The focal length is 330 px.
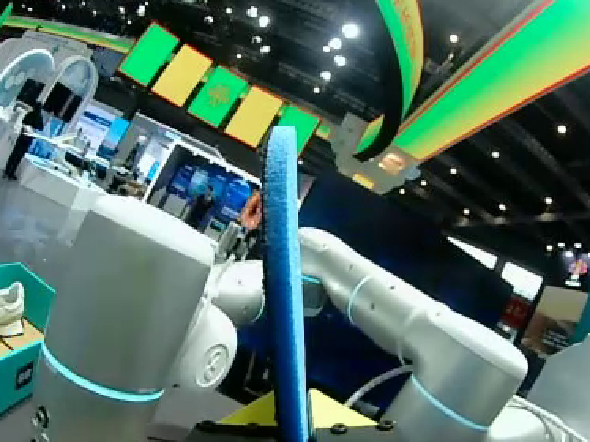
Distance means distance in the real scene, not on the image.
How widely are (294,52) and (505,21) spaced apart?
14.688 ft

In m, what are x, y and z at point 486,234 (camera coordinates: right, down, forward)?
(4.933, 0.208, 7.646)

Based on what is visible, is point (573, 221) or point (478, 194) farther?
point (478, 194)

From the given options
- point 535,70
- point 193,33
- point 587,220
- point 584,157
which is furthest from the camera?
point 193,33

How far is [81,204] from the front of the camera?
15.264 feet

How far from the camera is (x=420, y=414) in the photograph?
29.1 cm

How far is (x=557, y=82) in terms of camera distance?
3651 mm

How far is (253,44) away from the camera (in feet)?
23.571

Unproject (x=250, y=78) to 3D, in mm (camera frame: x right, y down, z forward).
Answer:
(-1139, -3620, 7844)

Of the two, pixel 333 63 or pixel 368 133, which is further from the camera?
pixel 368 133

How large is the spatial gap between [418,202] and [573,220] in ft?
13.353

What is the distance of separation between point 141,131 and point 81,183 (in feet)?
9.735

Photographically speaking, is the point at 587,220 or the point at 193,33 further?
the point at 193,33

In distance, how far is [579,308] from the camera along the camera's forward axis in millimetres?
4702

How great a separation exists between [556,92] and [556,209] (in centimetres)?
348.0

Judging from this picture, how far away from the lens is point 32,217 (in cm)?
324.1

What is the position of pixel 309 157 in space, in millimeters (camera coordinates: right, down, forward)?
(357, -1587, 8180)

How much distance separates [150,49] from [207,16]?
1584 mm

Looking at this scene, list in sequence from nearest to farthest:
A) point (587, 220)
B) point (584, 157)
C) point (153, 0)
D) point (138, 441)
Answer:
point (138, 441) < point (584, 157) < point (587, 220) < point (153, 0)

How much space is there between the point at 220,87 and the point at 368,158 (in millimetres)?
3914

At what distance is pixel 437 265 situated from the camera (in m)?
2.241

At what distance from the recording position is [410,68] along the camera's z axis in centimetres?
501.0

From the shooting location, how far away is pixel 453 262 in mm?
2252
